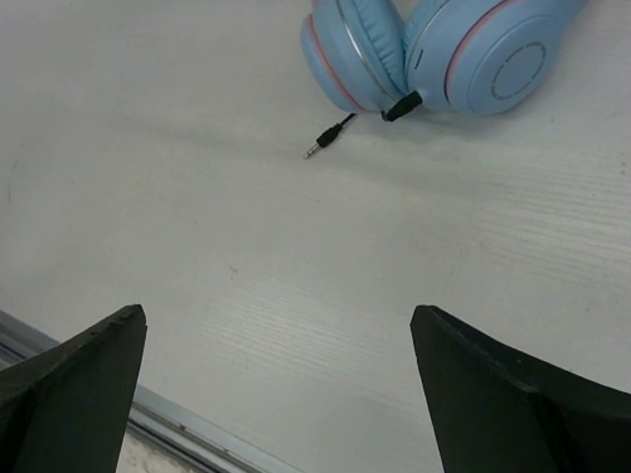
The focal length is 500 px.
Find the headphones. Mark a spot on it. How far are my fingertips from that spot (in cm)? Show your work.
Where the fingertips would meet: pixel (276, 316), depth ≈ 14.9 cm
Headphones: pixel (480, 40), depth ≈ 23.5 cm
Forward = object depth − fingertip depth = 23.5 − 14.9 = 8.6 cm
Right of the fingertips ≈ 9.6 cm
Down from the fingertips ≈ -11.8 cm
Distance = √(forward² + right² + down²) = √(8.6² + 9.6² + (-11.8)²) = 17.5 cm
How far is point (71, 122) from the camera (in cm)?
48.1
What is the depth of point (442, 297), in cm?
30.1
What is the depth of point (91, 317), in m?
0.440
